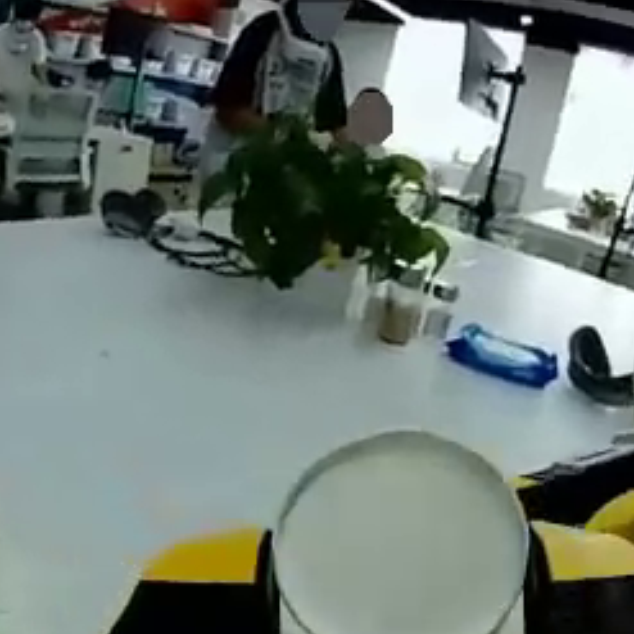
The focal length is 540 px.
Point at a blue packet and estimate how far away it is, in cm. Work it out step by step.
Location: (473, 347)
Edges: (454, 338), (554, 377)
Apparent size = √((554 - 454)² + (377 - 338)²) = 107 px
True size ≈ 16.9 cm
Distance from the camera = focal length × true size / apparent size = 540 × 16.9 / 107 = 85.3 cm
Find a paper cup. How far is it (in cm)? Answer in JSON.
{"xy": [399, 540], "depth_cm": 9.6}
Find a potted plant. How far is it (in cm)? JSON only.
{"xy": [314, 201], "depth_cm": 74.2}
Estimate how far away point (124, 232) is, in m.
1.02
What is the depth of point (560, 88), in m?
5.60
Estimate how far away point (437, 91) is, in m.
5.83
